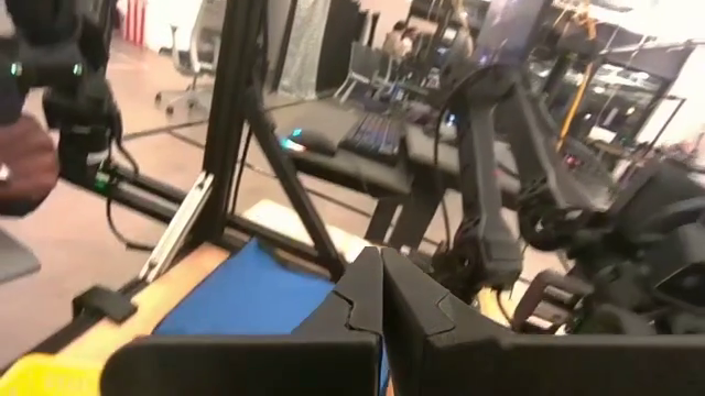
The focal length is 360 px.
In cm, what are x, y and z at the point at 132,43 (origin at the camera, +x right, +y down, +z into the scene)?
(-230.5, -166.8, 376.1)

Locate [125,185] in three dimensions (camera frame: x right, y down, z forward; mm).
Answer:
(-361, -24, 570)

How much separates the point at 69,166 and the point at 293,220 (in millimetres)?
358

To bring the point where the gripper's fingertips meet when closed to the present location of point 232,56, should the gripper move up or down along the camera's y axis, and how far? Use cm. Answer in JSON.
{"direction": "up", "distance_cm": 18.8}

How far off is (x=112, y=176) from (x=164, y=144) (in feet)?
8.162

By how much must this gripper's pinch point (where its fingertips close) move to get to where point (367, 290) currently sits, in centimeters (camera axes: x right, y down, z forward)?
(-0.7, 0.1, -3.4)

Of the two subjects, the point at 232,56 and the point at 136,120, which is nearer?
the point at 232,56

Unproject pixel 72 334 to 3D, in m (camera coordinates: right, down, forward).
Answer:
(-0.269, 0.131, 0.343)

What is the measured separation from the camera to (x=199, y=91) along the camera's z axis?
12.579 feet

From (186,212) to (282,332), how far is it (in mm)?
226

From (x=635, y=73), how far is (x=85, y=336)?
5.460m

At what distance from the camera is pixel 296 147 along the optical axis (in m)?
0.812

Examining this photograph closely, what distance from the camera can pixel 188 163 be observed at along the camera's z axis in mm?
2667

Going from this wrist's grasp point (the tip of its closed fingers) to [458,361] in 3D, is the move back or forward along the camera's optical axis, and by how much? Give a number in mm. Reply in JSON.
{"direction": "back", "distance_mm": 58}

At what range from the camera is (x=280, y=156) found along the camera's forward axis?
457mm

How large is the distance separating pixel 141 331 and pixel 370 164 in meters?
0.618

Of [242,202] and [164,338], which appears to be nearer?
[164,338]

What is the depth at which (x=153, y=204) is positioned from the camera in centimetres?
54.8

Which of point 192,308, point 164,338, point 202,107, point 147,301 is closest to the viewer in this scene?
point 164,338

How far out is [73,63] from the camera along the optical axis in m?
0.484

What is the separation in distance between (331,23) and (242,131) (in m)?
4.697

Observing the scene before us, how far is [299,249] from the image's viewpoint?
54.0 cm

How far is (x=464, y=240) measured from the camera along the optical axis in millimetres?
438

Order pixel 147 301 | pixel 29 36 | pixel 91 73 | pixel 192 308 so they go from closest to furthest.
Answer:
pixel 192 308 < pixel 147 301 < pixel 29 36 < pixel 91 73

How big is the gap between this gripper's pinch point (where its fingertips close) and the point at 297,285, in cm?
29.7

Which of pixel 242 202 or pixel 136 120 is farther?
pixel 136 120

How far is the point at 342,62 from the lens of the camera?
181.43 inches
